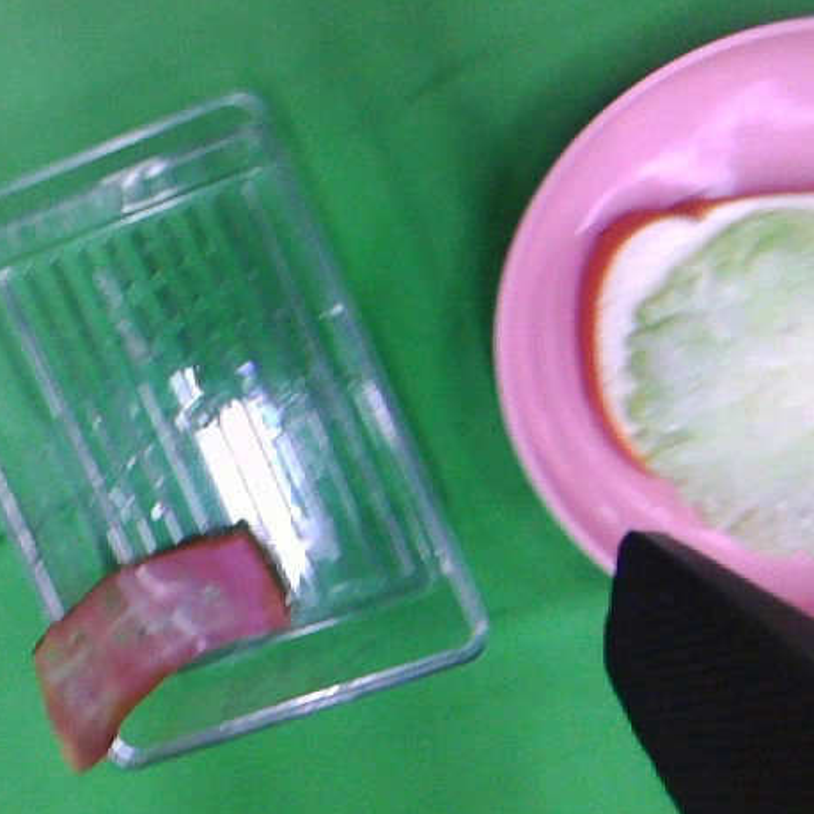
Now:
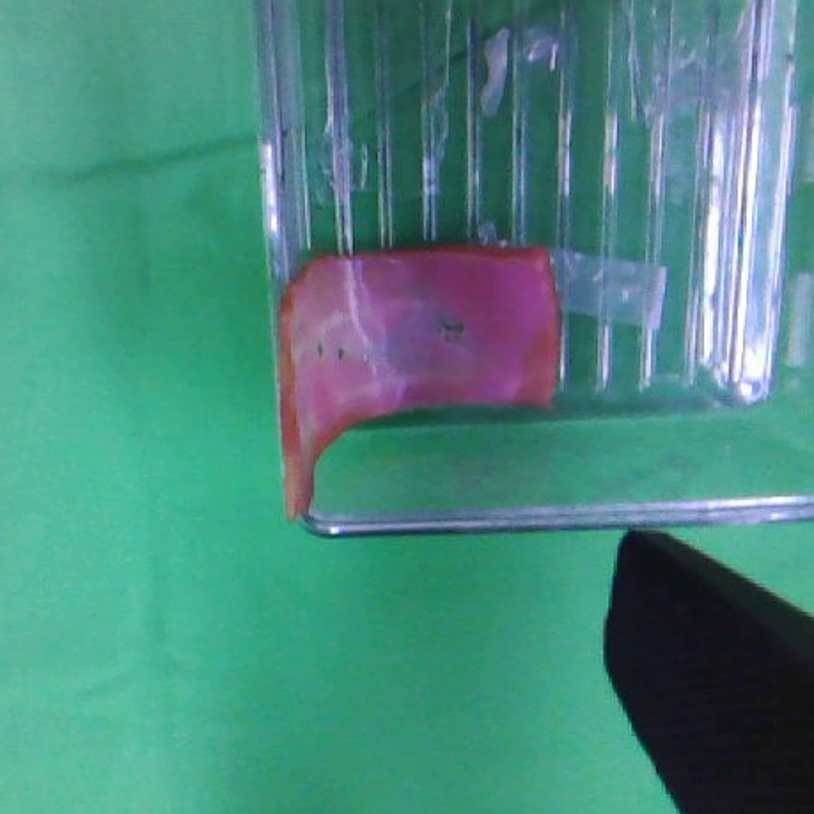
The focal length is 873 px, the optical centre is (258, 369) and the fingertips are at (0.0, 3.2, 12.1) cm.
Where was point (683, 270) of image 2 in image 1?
[343, 516]
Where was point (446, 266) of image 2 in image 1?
[189, 559]
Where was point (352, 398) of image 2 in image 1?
[158, 660]
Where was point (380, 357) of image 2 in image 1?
[174, 624]
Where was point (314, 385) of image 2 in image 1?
[116, 665]
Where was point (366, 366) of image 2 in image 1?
[165, 633]
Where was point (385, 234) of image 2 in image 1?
[149, 546]
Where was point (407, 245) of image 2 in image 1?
[164, 549]
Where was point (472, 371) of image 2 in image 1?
[236, 616]
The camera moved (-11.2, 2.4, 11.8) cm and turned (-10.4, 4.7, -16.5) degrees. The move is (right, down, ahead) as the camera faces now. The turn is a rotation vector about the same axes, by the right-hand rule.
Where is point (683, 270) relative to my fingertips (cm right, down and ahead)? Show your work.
In image 1: (343, 516)
Lens distortion: small
With the camera's turn undone = (343, 516) rotated by (10.4, -4.7, 16.5) degrees = (249, 366)
Disparity in x = 249 - 683 = -434 px
Pixels from centre = 249 - 258 = -9 px
Depth = (focal length * move right - pixels from centre * move ahead) / disparity = (873 * (-11.2) - (-9) * 11.8) / (-434) = (-9777.6 - (-106.2)) / (-434) = -9671.4 / (-434) = 22.3 cm
Right of the camera ~ 10.7 cm
Down from the camera ~ -2.5 cm
Offset = (right, down, depth) - fingertips = (10.7, -2.5, 22.3) - (0.0, 3.2, 12.1) = (10.7, -5.7, 10.2) cm
If I closed now, would that point be between the fingertips? no
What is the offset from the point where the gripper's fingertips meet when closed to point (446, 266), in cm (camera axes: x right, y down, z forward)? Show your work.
In image 1: (189, 559)
Lens distortion: small
With the camera's turn undone = (189, 559) rotated by (10.4, -4.7, 16.5) degrees = (91, 364)
Disparity in x = 91 - 446 = -355 px
Pixels from centre = 91 - 258 = -167 px
Depth = (focal length * move right - pixels from centre * move ahead) / disparity = (873 * (-11.2) - (-167) * 11.8) / (-355) = (-9777.6 - (-1970.6)) / (-355) = -7807 / (-355) = 22.0 cm
Right of the camera = (x - centre x) * depth / focal length = (446 - 258) * 22.0 / 873 = 4.7 cm
Down from the camera = (y - centre y) * depth / focal length = (266 - 369) * 22.0 / 873 = -2.6 cm
Offset = (right, down, depth) - fingertips = (4.7, -2.6, 22.0) - (0.0, 3.2, 12.1) = (4.7, -5.8, 9.9) cm
If I closed now, would that point be between the fingertips? no
